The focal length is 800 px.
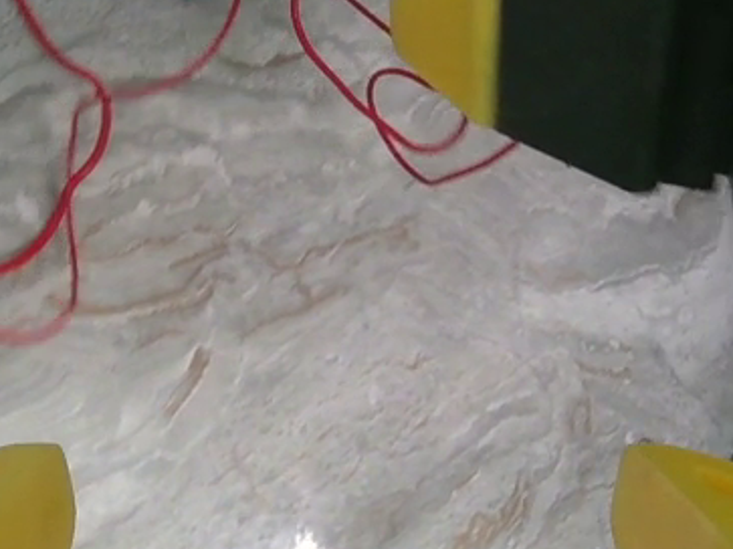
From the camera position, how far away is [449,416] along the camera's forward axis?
0.30 m

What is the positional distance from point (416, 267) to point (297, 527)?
105 millimetres

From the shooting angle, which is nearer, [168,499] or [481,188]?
[168,499]

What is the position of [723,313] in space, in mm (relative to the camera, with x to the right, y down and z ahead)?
(185, 20, 421)

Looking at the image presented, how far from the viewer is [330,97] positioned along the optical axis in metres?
0.30

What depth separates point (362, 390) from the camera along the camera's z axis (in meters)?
0.28

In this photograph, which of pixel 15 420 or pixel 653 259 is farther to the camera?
pixel 653 259

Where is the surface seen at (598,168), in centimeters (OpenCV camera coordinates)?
(4.7, -2.2, 16.2)

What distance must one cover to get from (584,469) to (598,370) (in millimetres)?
44

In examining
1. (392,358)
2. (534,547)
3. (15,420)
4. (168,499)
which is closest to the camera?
(15,420)

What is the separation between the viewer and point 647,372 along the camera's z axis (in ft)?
1.23

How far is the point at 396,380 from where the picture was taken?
293mm

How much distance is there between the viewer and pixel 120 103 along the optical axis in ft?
0.82

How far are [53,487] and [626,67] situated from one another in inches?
4.79

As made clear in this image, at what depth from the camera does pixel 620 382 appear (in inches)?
14.31

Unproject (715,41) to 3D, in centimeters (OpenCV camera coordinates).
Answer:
(6.5, -4.4, 14.6)

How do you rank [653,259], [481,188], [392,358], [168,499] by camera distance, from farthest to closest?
[653,259], [481,188], [392,358], [168,499]

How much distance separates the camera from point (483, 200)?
1.104 feet

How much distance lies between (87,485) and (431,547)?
124mm

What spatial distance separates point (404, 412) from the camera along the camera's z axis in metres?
0.29

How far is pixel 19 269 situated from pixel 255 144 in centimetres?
9.2

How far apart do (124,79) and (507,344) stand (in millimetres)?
181
